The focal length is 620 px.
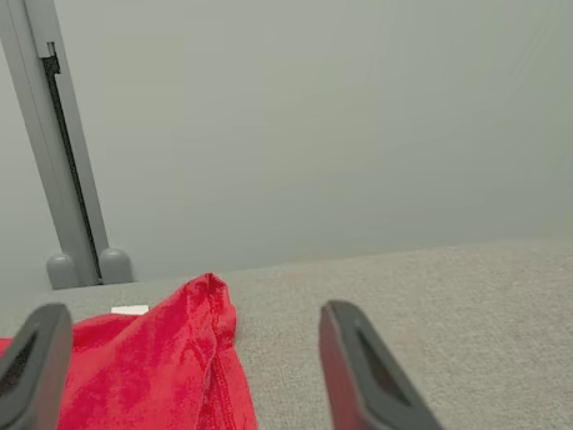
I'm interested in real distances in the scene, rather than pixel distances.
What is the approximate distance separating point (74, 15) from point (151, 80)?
106 millimetres

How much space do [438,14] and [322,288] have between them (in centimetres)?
40.0

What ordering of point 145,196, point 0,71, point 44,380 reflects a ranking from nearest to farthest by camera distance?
point 44,380 → point 0,71 → point 145,196

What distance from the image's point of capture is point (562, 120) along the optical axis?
2.540ft

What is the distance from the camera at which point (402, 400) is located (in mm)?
93

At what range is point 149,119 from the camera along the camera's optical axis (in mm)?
710

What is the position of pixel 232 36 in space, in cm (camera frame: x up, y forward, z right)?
(19.1, 68.6, -6.0)

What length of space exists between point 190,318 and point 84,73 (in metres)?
0.42

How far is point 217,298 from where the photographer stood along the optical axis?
38.9cm

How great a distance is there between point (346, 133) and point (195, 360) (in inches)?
18.29

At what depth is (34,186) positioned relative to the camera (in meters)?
0.73

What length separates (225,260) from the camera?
0.80 metres

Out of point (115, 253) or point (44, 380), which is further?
point (115, 253)

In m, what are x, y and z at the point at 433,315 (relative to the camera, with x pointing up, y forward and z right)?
(-0.062, 0.389, 0.087)

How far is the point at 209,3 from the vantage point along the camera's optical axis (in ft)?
2.19

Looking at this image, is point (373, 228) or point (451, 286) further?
point (373, 228)

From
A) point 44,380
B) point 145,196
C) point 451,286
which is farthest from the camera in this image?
point 145,196

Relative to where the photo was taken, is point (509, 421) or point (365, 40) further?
point (365, 40)

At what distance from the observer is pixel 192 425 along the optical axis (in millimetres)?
288

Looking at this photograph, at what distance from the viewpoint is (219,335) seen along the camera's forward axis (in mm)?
355

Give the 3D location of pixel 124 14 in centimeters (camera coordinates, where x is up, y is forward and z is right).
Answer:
(21.4, 66.1, -17.4)

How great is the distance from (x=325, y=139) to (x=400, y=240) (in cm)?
16.9

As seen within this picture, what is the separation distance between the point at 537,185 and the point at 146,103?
47.7 cm
